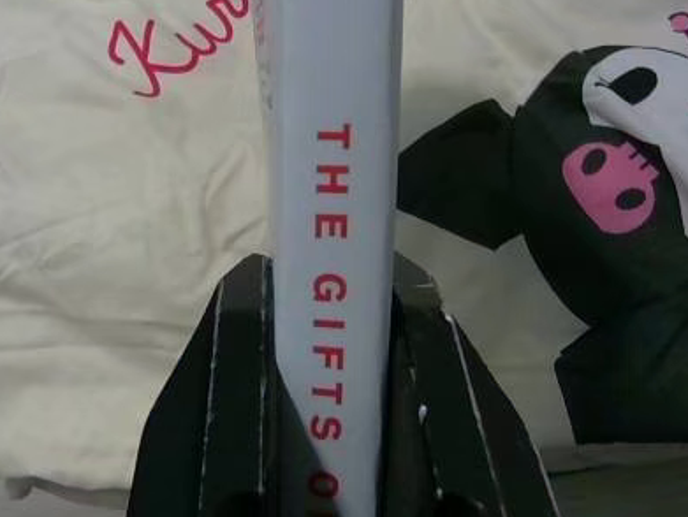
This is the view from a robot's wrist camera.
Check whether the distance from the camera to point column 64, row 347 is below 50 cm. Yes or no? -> Yes
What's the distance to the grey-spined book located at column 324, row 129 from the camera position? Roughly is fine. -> 7 cm
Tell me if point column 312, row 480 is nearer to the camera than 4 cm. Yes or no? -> No
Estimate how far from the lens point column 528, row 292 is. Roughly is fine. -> 31 cm
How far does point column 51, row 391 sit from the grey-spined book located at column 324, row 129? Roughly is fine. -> 31 cm
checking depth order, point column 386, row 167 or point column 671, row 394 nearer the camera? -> Point column 386, row 167
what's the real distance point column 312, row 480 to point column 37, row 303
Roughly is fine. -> 29 cm
